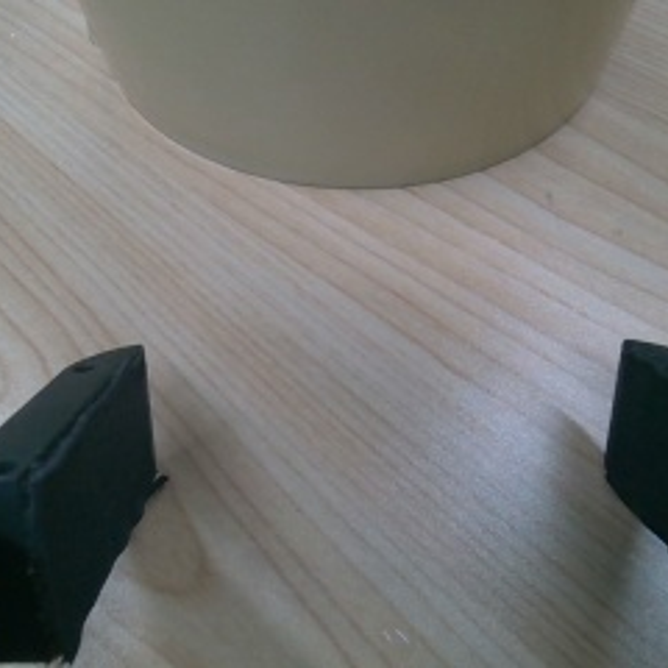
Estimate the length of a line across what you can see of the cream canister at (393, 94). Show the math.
Real size ≈ 10.8 cm
Edges: (126, 94), (588, 94)
Size in pixels = 588 − 126 = 462 px
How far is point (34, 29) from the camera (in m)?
0.162
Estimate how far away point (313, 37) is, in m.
0.089
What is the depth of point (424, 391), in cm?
11.1
